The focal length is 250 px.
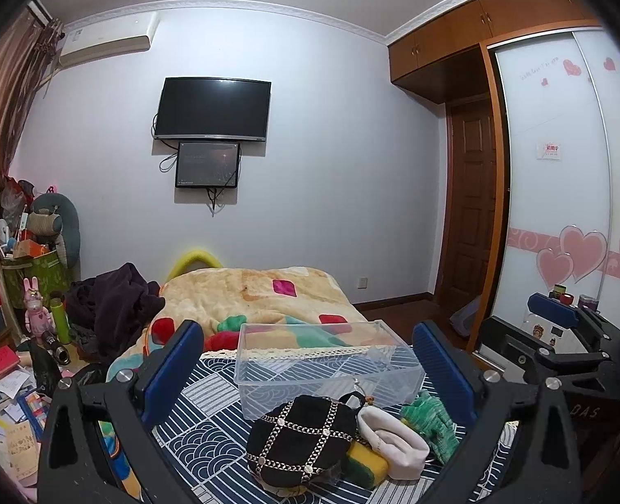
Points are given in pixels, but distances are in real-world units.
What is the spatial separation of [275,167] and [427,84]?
154.5cm

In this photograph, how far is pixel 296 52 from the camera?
1.464 meters

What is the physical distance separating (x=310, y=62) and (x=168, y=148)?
1216 millimetres

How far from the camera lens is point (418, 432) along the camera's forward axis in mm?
206

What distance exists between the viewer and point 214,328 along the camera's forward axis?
0.672 metres

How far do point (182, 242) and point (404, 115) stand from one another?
2078 millimetres

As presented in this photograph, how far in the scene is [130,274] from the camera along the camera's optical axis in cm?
72.7

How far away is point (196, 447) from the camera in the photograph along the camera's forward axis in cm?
20.7

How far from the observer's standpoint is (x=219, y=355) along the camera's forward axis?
1.385 ft

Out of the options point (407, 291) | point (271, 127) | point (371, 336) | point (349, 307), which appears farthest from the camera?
point (407, 291)

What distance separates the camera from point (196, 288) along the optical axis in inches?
32.03

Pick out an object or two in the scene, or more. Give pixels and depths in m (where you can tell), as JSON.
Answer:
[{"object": "clear plastic box", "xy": [329, 365]}, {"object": "white cloth", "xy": [393, 443], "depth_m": 0.199}, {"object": "yellow sponge", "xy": [366, 463], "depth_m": 0.181}, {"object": "green knitted glove", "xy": [429, 420], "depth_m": 0.209}, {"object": "orange patchwork blanket", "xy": [264, 297], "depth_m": 0.813}, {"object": "wardrobe", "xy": [554, 191]}]

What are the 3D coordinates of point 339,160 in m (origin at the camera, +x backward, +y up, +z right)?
(-1.773, 0.678, 0.215)

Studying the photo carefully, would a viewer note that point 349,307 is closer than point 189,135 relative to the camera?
Yes

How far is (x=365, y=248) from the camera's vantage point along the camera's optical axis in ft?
6.598

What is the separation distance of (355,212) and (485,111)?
5.085ft

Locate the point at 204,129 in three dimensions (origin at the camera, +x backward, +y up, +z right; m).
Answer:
(-1.325, 0.751, -0.650)

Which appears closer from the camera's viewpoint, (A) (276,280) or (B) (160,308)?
(B) (160,308)
